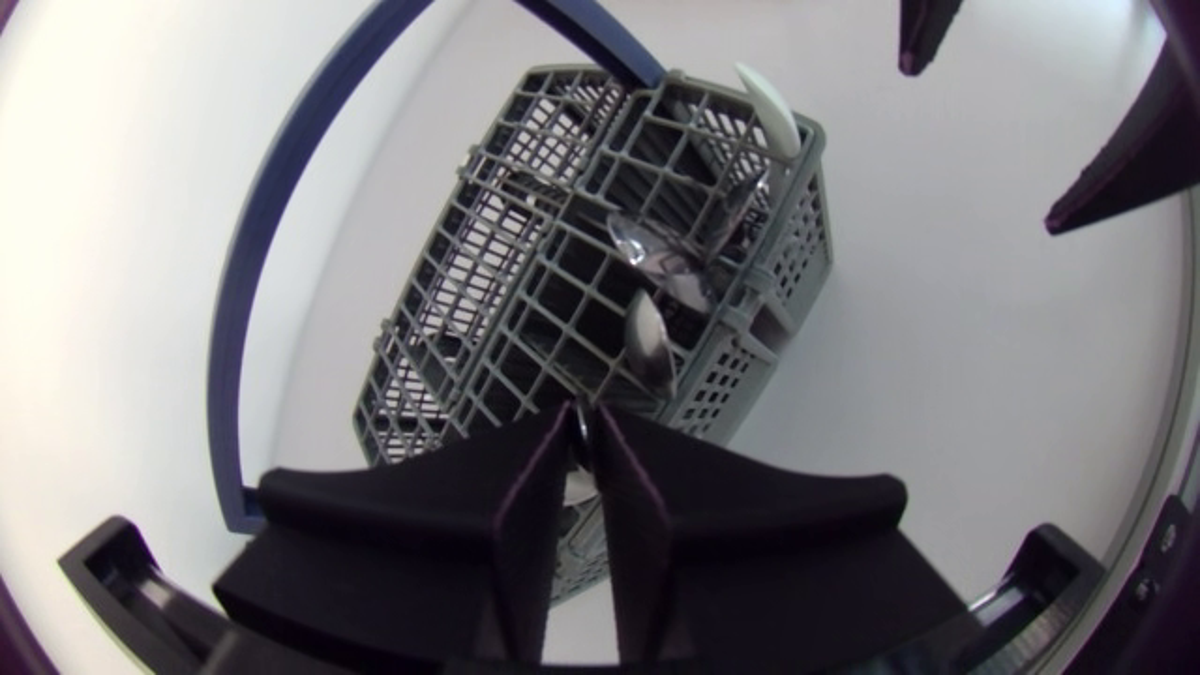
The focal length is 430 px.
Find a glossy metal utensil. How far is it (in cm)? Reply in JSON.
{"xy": [645, 347], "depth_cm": 11.3}
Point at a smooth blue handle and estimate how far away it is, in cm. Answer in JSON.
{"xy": [239, 282], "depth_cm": 7.9}
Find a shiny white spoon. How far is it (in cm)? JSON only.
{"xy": [769, 104], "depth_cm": 9.1}
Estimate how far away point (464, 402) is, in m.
0.155
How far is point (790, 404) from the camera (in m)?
0.198
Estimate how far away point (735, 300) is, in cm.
11.3
